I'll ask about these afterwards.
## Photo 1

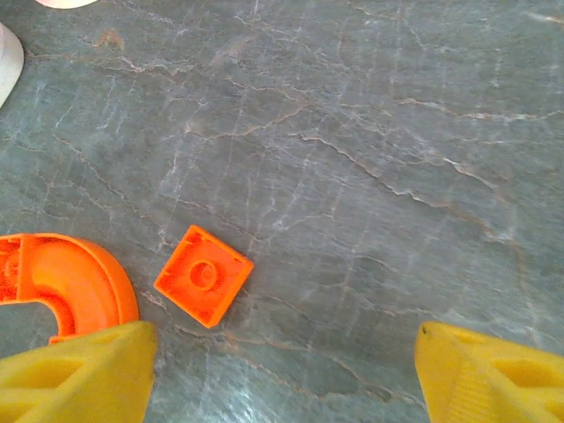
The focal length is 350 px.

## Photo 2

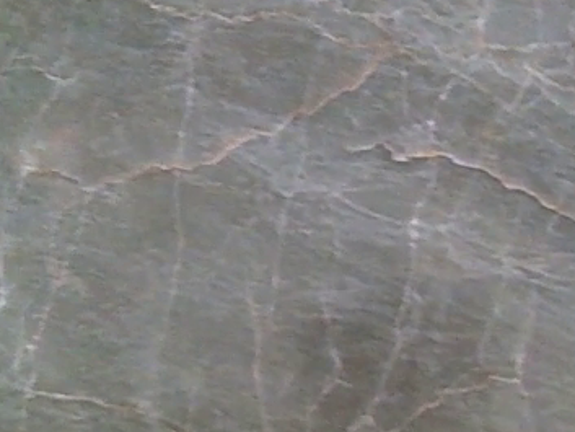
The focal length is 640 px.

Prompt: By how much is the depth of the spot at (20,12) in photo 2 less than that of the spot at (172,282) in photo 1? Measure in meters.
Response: 0.034

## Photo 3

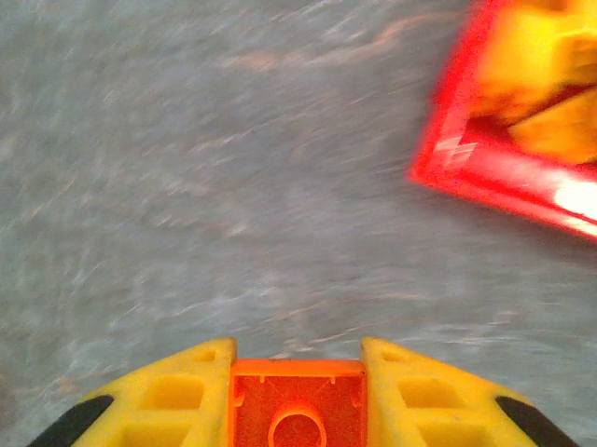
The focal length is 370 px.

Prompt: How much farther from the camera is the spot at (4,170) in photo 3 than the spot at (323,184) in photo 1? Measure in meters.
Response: 0.060

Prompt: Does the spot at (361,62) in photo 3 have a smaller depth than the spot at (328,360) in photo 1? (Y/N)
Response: N

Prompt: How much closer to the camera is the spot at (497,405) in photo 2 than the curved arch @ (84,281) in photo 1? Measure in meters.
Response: 0.067

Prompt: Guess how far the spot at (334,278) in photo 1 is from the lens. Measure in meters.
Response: 0.149

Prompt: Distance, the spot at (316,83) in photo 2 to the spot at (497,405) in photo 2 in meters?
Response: 0.059

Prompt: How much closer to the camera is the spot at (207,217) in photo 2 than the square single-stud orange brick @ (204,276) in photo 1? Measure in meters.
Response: 0.047

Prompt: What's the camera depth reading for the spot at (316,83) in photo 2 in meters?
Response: 0.107

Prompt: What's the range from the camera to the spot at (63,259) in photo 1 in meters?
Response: 0.163

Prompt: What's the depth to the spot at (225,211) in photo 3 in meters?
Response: 0.200

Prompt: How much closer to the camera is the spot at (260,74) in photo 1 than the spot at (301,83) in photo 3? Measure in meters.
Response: 0.035

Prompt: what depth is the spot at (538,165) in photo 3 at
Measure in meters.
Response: 0.145

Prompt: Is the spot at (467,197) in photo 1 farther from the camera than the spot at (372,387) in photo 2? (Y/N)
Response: Y

